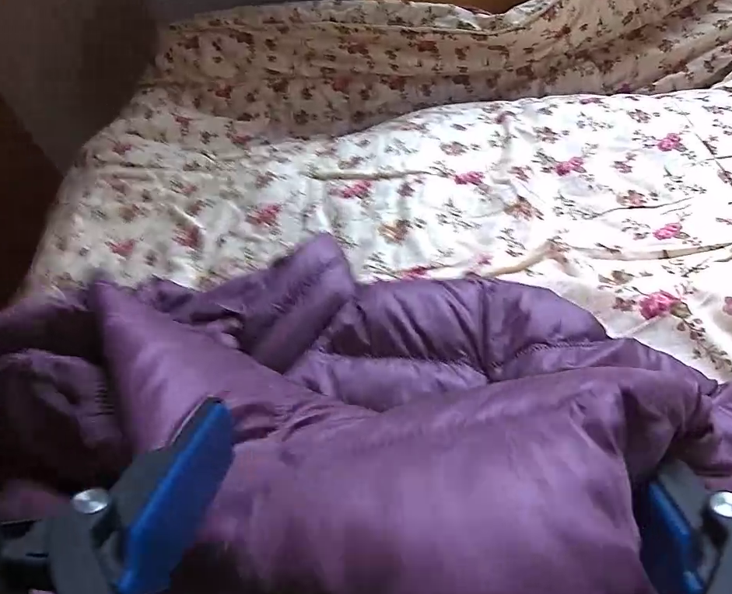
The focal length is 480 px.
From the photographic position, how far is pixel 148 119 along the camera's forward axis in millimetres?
636

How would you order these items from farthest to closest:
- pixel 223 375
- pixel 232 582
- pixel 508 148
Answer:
pixel 508 148 > pixel 223 375 > pixel 232 582

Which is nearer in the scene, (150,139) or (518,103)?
(518,103)

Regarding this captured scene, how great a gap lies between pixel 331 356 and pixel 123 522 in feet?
0.555

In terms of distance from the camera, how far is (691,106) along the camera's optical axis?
37.3cm

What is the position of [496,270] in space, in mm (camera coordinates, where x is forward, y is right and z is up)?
(290, 81, 16)

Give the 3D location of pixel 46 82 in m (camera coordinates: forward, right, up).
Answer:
(1.103, -0.983, 0.626)

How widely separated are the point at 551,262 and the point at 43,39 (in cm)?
145.2

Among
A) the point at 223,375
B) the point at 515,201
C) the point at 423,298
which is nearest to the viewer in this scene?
the point at 223,375

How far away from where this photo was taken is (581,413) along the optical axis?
0.090m

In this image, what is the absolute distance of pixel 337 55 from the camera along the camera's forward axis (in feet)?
2.103

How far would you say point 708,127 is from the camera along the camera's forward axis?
343mm

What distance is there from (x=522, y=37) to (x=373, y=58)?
21.4cm

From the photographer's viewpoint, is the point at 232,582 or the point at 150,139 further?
the point at 150,139

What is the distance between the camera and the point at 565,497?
81mm

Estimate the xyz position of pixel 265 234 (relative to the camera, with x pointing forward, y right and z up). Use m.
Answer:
(0.429, -0.092, 0.056)

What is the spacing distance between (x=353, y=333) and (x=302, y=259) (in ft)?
0.182

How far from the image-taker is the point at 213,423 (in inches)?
3.98

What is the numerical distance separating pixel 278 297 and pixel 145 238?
0.327 meters

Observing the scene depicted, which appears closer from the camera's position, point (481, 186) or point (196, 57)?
point (481, 186)

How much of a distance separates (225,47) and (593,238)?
2.110 feet

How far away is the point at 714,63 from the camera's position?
476mm

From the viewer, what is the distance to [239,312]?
9.99 inches
